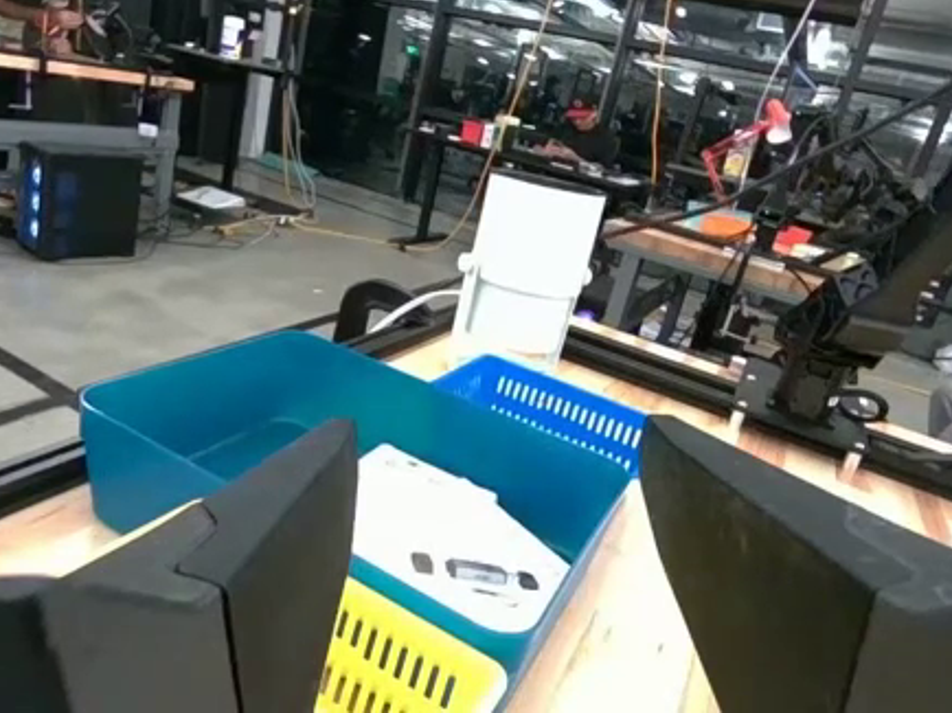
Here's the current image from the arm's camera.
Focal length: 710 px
To reach the teal bin seen at (185, 420) from the image centre, should the gripper move away from or towards the image's right edge?

away from

If one sentence says the teal bin seen at (185, 420) is not left of centre and another says the teal bin seen at (185, 420) is not right of centre, which sentence is wrong, the first or the second?

the first

